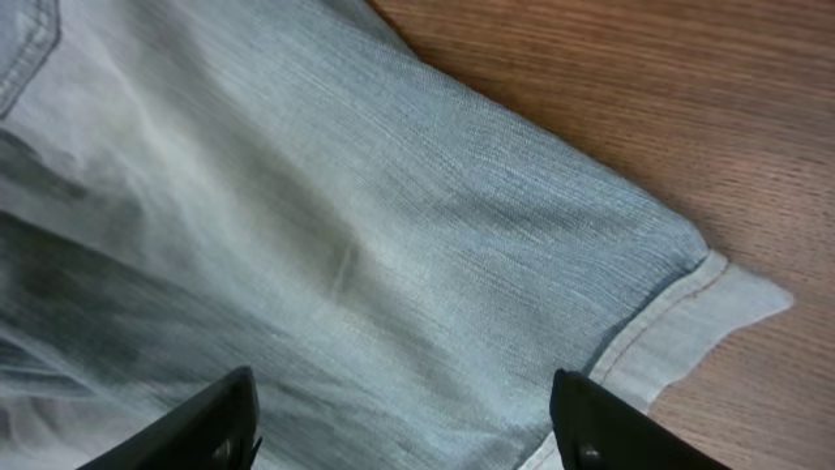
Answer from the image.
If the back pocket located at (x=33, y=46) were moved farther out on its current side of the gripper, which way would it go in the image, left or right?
left
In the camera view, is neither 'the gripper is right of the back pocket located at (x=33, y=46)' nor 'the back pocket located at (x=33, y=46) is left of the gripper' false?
yes
